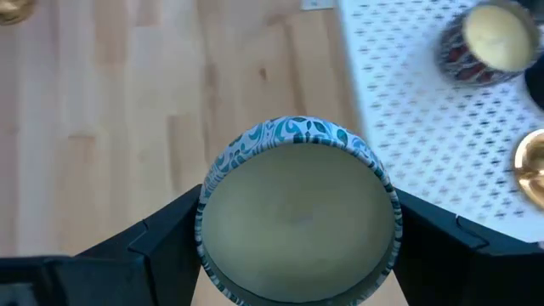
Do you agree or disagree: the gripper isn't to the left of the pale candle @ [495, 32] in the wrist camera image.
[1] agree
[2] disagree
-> 2
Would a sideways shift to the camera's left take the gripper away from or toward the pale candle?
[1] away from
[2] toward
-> 1
